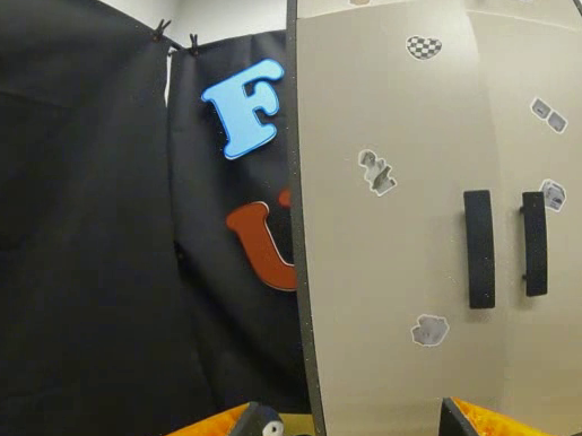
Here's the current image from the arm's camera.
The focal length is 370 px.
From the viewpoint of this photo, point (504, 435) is 8.7 centimeters away.
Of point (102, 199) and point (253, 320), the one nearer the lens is point (102, 199).
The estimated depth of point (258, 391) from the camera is 113.4 centimeters.
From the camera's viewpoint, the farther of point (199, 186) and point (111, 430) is point (199, 186).
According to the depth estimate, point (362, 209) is 44.2 centimeters from the camera.
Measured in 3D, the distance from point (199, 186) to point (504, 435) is 114.4 centimeters.
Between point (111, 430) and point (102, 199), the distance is 69.2 centimeters.
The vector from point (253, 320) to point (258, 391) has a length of 30.1 centimeters.
